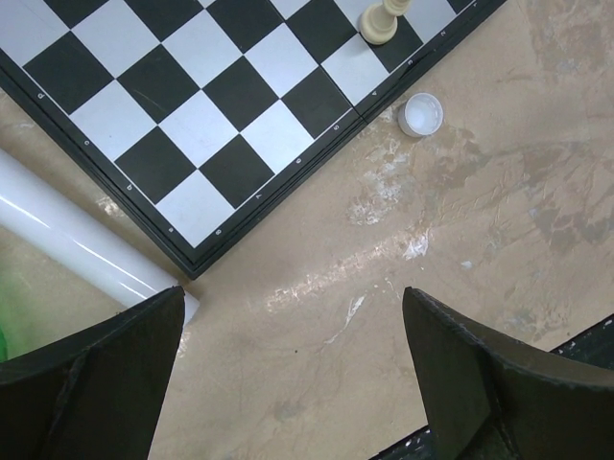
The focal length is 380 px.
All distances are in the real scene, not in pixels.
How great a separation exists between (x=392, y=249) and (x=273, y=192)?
10.6 centimetres

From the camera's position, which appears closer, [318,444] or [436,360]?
[436,360]

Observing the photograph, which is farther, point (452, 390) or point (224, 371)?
point (224, 371)

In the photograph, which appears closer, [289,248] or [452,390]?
[452,390]

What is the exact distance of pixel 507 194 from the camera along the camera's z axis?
1.021 ft

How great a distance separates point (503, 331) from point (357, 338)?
0.432 ft

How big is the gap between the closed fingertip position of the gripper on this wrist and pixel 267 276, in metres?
0.126

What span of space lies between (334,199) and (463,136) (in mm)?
120

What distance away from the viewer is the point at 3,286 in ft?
0.769

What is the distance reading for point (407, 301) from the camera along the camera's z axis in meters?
0.141

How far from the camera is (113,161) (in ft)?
0.742

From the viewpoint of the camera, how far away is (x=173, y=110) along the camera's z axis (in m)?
0.232

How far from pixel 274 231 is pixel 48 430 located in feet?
0.672

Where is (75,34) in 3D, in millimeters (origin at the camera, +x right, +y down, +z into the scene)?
(-140, -117, 218)

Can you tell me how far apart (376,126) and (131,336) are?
233 mm

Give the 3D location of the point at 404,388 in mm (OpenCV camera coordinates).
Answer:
(74, 126, 300)

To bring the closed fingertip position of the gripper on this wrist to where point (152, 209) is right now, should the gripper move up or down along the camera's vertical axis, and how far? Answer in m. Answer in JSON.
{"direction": "up", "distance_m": 0.039}

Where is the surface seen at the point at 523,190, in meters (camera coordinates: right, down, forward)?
(0.178, -0.036, 0.315)

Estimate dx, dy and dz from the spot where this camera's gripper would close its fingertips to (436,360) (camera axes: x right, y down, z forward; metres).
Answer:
(0.044, 0.013, -0.039)

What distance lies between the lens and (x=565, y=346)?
33.0cm

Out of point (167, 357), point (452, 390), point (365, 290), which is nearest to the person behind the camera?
point (452, 390)

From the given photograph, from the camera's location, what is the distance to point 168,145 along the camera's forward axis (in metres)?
0.232

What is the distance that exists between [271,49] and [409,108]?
0.108 metres

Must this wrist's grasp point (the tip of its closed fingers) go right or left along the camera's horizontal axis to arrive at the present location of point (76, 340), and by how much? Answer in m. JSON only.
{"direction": "left", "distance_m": 0.050}

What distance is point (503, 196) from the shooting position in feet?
1.019

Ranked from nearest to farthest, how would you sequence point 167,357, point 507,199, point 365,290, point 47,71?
point 167,357 → point 47,71 → point 365,290 → point 507,199

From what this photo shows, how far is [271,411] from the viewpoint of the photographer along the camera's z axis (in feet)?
0.908
